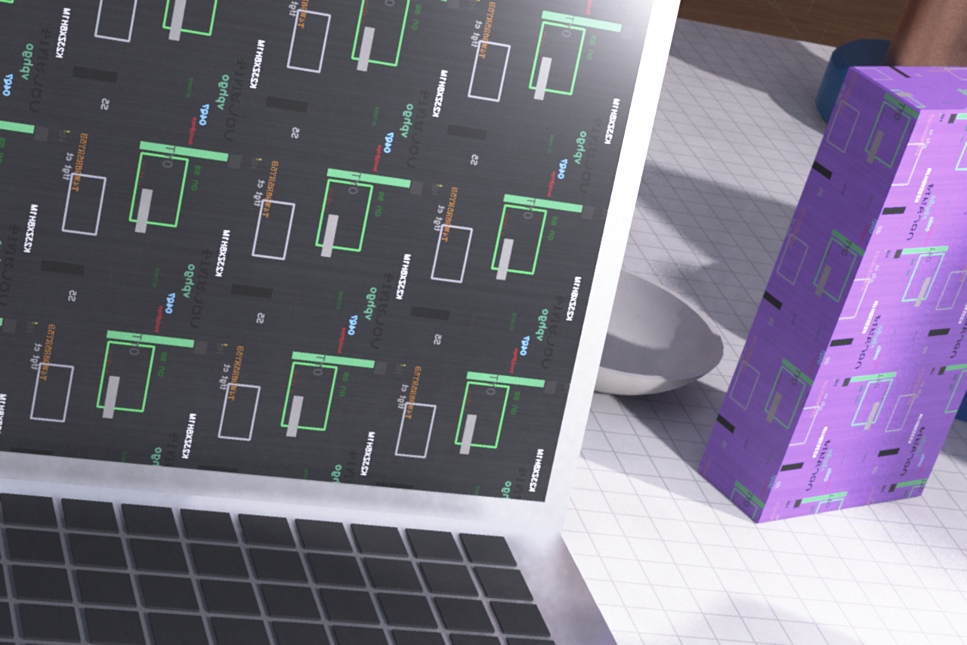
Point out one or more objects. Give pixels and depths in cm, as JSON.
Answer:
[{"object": "box", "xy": [858, 311], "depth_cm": 82.8}]

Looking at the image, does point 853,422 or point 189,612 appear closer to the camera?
point 189,612

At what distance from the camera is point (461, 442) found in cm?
77.3

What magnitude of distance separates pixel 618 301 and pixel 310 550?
273 mm

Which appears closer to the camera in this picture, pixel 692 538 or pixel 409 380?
pixel 409 380

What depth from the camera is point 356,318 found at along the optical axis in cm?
74.9

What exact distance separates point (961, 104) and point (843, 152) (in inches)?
1.71

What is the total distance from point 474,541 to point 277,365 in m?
0.090

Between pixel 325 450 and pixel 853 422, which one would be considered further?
pixel 853 422

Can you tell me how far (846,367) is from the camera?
842 mm

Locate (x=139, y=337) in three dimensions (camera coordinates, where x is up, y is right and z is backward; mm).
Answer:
(-5, -107, -727)

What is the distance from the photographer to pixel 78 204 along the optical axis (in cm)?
70.9

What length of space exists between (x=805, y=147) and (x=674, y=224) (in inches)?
6.95

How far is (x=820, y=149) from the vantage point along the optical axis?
2.705 ft

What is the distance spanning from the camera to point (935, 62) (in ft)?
4.117

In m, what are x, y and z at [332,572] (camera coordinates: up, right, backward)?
(-0.078, -0.047, -0.729)

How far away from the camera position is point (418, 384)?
76.2 centimetres

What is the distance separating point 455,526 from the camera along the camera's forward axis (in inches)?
30.54
